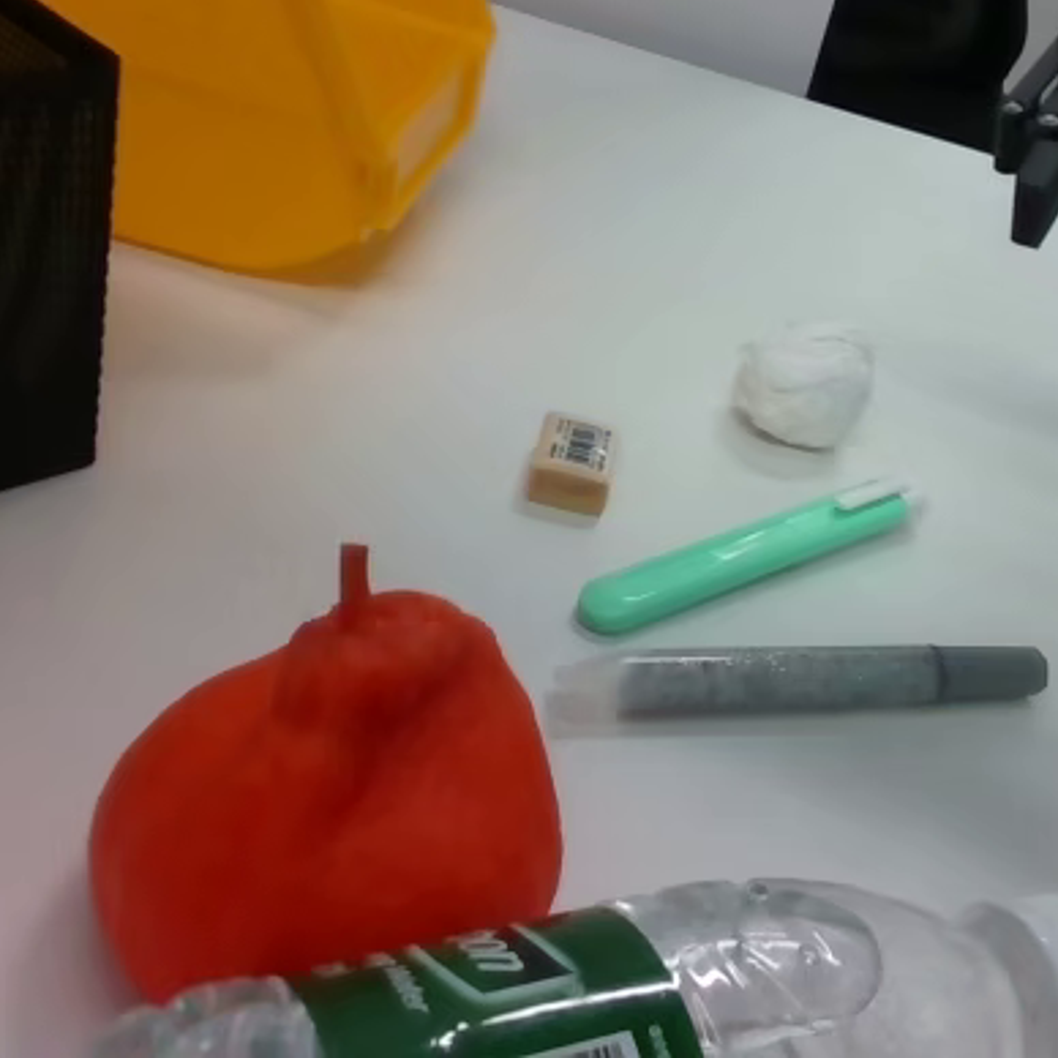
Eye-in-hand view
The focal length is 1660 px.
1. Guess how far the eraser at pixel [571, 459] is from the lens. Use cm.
That's 45.6 centimetres.
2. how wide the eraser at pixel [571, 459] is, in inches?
Best guess: 0.9 inches.
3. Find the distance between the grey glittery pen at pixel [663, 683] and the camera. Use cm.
Roughly 39.1 centimetres.
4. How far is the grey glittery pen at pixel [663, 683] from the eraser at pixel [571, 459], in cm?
About 8.6 centimetres, straight-line.
